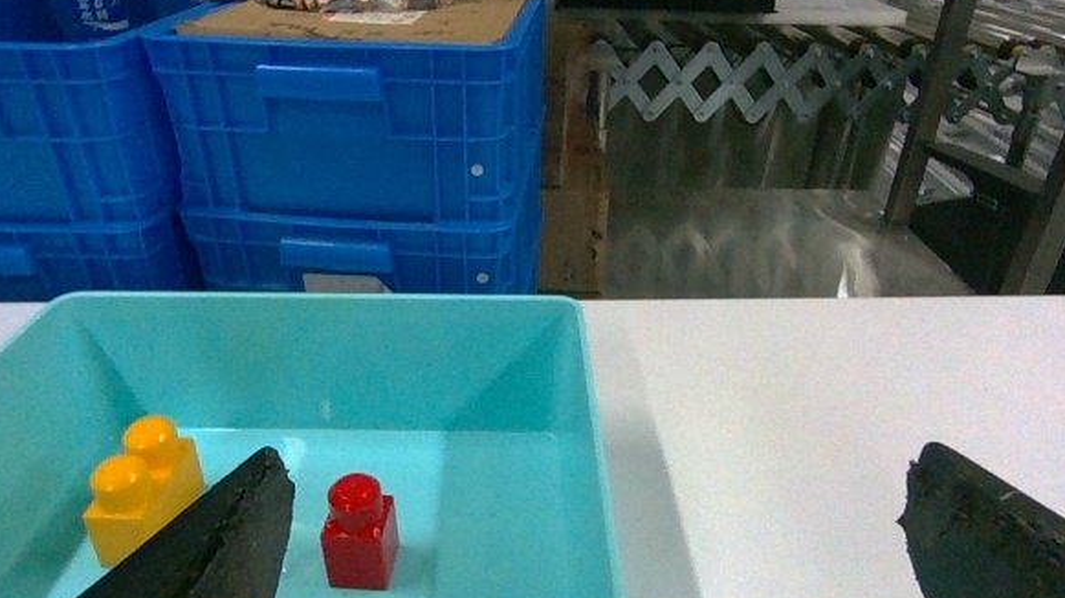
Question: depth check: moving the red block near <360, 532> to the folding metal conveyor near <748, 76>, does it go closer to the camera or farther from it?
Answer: farther

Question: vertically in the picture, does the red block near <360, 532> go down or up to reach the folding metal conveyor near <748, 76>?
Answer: up

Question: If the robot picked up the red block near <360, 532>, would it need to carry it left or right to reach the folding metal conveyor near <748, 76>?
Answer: right

